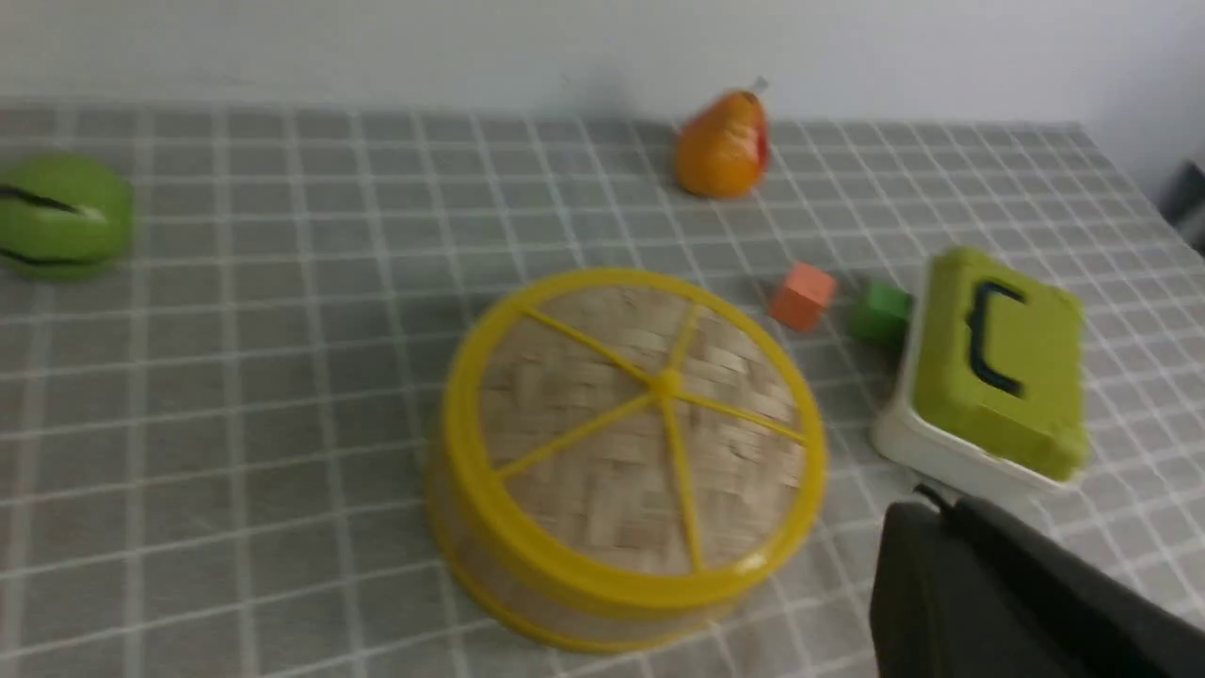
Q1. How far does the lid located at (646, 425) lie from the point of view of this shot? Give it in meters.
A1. 0.44

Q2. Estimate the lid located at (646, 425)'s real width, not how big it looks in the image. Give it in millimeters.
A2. 205

